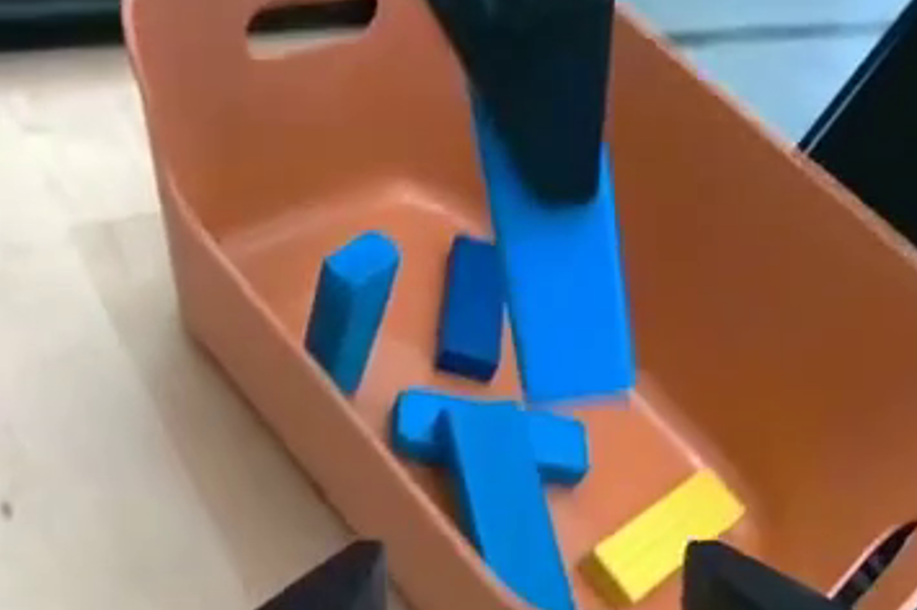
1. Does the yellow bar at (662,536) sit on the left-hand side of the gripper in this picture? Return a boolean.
False
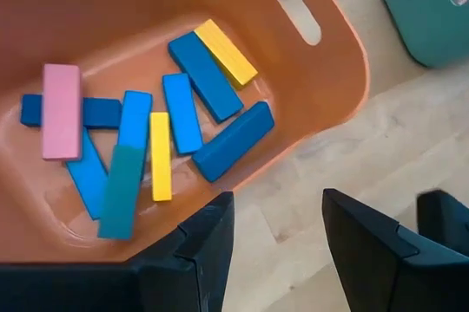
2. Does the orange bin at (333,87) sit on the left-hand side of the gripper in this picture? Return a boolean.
False
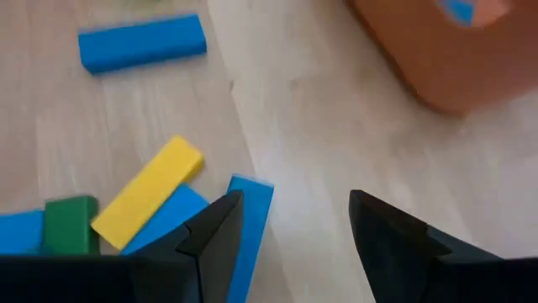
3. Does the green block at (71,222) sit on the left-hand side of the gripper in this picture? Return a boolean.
True
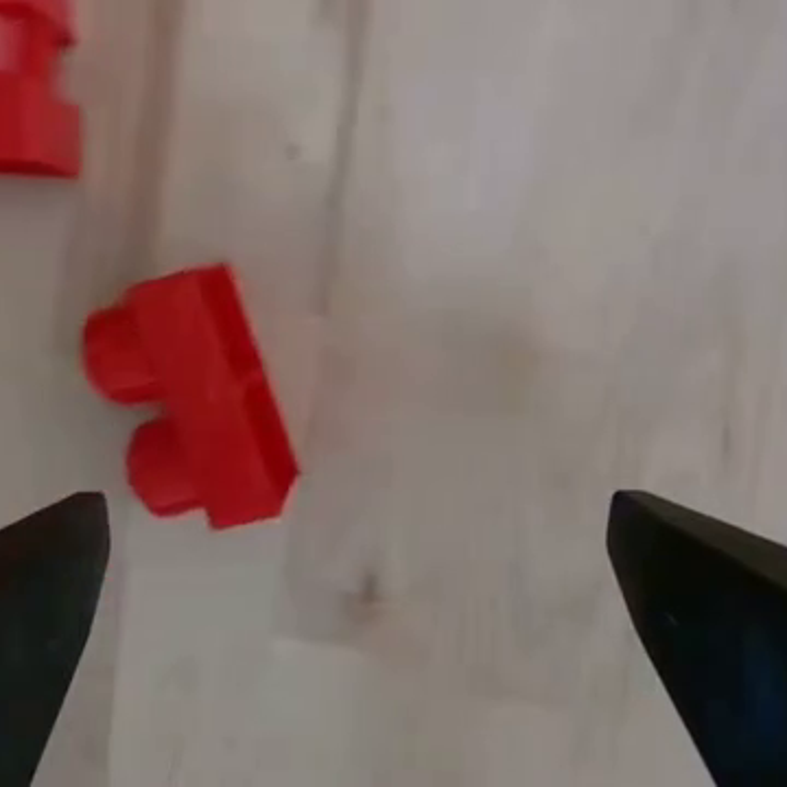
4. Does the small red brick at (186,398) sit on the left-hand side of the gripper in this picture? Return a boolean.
True
